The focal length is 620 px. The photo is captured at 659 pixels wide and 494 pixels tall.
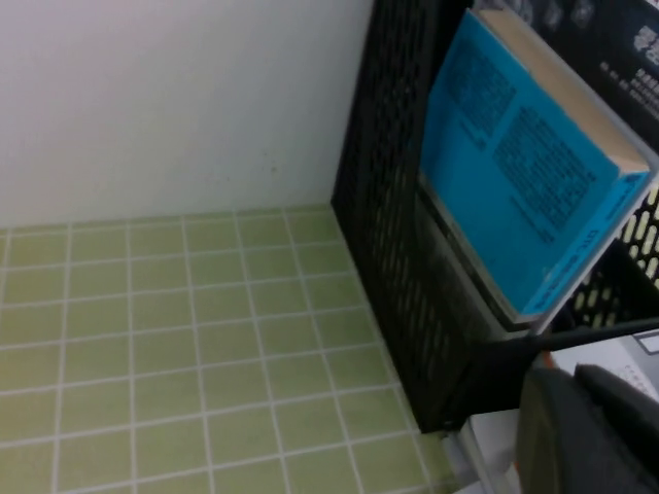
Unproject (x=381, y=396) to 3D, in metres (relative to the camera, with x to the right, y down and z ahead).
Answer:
(0.041, 0.101, 0.446)

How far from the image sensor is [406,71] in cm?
40.1

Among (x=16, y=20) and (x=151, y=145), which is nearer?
(x=16, y=20)

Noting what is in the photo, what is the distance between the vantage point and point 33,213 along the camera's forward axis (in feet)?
1.61

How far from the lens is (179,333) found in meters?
0.46

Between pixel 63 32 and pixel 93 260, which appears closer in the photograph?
pixel 63 32

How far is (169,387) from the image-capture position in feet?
1.40

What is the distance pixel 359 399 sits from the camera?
0.44 m

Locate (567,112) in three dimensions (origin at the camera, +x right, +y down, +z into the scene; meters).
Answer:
(0.118, -0.069, 0.304)

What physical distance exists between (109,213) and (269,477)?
25.2cm

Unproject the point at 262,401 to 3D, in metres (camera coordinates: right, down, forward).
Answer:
(-0.042, 0.100, 0.429)

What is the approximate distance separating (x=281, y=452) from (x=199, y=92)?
10.15 inches

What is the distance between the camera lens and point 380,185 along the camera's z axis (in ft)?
1.49

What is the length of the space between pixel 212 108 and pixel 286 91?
57 millimetres

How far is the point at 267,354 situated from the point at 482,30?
25.9cm

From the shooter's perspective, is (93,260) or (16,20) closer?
(16,20)

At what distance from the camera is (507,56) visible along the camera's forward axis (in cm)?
34.1

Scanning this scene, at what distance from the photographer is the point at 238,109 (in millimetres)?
470

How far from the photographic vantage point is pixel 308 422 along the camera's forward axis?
424 millimetres

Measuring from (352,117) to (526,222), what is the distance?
0.680 feet

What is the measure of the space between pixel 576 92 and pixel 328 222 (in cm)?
27.4
